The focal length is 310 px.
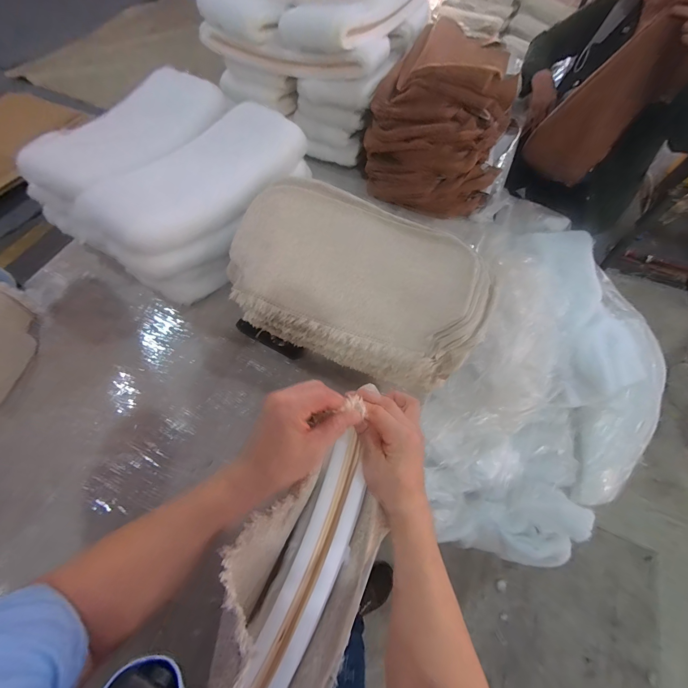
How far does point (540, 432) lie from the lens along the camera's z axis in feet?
2.72

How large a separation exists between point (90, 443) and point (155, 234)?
42.4cm

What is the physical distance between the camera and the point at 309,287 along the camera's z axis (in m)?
0.58

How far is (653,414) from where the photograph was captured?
0.88 m

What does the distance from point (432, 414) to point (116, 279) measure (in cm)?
83.0

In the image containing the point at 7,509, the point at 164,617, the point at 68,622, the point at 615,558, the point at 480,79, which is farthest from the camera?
the point at 615,558

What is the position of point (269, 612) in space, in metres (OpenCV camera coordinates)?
(-0.078, 0.283, 0.329)

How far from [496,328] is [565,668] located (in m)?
1.22

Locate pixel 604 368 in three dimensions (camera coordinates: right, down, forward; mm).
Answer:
(638, 60, 765)

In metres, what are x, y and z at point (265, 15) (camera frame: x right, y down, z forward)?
(-0.181, -0.761, 0.725)

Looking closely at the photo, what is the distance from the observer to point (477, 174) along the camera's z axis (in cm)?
83.7

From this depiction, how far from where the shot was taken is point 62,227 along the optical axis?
0.74 meters

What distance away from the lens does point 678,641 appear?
1002 mm

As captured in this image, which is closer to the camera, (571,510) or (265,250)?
(265,250)

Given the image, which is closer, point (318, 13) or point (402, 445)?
point (402, 445)

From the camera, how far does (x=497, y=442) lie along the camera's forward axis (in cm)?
75.4

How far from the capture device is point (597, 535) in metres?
1.17

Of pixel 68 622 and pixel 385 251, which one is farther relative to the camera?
pixel 385 251

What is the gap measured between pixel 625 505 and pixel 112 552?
1743 millimetres

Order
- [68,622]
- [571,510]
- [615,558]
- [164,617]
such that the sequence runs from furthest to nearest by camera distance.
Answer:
[615,558] > [571,510] > [164,617] > [68,622]

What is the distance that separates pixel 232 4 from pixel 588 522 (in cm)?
141.7

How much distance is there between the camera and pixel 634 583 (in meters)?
1.08

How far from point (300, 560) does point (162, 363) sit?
52.7cm
